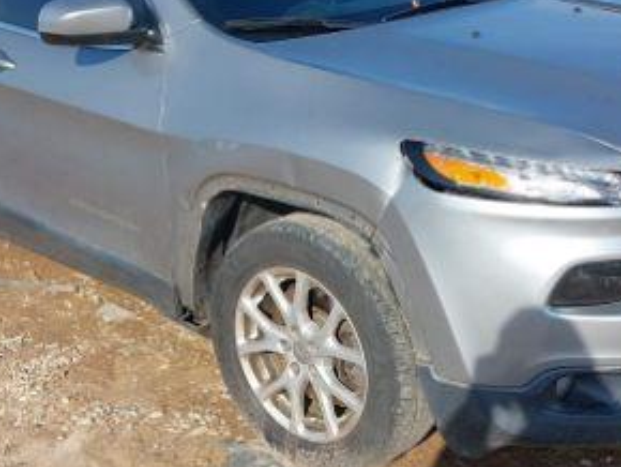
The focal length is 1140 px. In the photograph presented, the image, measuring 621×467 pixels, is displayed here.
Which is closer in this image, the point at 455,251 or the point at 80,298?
the point at 455,251

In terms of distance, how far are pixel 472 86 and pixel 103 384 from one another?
1.87m

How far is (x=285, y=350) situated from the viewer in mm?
3370

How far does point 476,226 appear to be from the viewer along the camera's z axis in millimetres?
2791

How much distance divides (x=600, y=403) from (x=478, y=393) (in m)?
0.31

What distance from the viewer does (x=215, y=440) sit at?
3.74 meters

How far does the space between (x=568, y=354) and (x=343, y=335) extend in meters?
0.69

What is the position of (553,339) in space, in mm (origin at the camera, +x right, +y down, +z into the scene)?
(592, 257, 2782)

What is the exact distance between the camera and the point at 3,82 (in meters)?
4.12

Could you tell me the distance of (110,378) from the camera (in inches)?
166

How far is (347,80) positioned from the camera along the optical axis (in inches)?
124

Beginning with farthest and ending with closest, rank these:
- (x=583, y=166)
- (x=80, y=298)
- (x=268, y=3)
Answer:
(x=80, y=298) > (x=268, y=3) > (x=583, y=166)

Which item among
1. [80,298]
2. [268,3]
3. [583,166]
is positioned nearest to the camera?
[583,166]

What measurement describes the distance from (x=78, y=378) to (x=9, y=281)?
1.11 meters

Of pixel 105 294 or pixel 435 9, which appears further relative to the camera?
pixel 105 294

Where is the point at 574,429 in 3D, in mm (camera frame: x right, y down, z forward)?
(666, 493, 2886)

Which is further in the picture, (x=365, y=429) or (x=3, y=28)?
(x=3, y=28)

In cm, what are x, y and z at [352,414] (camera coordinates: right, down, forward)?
(12, 52, 327)

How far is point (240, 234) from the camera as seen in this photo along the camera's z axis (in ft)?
11.7

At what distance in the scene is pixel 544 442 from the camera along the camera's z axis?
2924mm

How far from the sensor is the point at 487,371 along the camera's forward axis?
9.38 feet

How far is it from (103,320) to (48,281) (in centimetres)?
57

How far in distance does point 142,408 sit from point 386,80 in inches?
61.1
